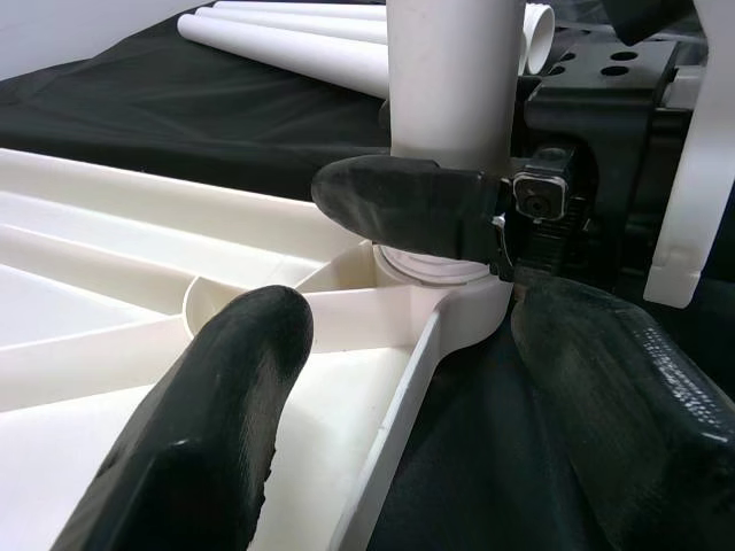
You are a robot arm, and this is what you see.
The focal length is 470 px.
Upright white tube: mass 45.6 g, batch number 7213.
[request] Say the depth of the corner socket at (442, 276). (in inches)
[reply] I'd estimate 5.9in.
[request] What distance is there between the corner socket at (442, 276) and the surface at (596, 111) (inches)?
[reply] I get 2.6in.
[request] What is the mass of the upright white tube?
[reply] 45.6 g
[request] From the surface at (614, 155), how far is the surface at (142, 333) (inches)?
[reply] I'd say 6.1in.
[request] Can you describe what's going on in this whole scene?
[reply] A black gripper with rounded fingers is at an upright white tube, which sits in the corner of a ribbed white plastic panel. More white tubes lie in the background on black fabric.
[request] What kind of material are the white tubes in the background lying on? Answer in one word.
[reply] Fabric
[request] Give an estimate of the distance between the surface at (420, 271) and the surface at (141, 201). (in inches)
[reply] That's roughly 6.4in.
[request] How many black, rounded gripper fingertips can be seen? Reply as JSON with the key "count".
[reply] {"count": 3}
